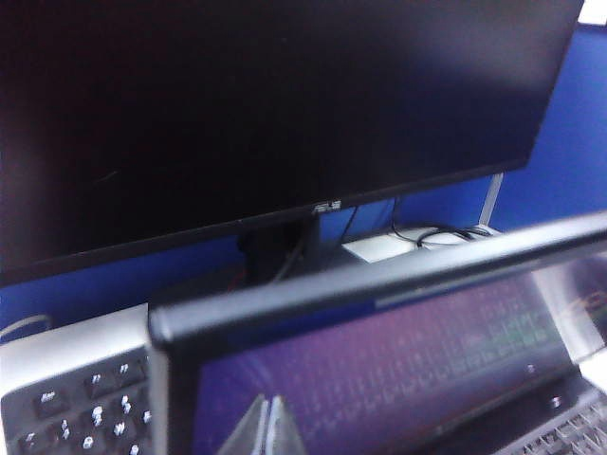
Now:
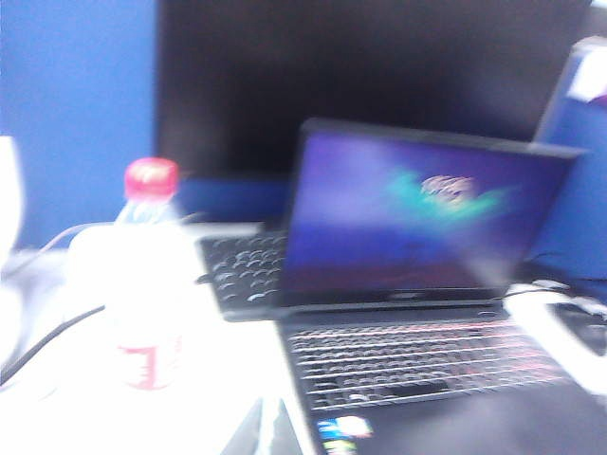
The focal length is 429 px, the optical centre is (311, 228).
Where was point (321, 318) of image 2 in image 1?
out of view
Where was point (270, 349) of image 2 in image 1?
out of view
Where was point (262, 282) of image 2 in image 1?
out of view
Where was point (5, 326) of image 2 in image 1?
out of view
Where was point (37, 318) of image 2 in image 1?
out of view
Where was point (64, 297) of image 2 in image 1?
out of view
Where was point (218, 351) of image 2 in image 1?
out of view
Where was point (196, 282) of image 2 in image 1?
out of view
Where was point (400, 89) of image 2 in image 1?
[351, 39]
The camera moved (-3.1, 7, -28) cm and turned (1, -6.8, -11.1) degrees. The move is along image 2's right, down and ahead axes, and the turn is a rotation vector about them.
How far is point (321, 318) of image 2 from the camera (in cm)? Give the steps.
In image 1: out of view, so can't triangulate
Depth by eye ≈ 52.5 cm
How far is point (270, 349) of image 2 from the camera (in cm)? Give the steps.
In image 1: out of view, so can't triangulate
Depth by eye ≈ 48.5 cm
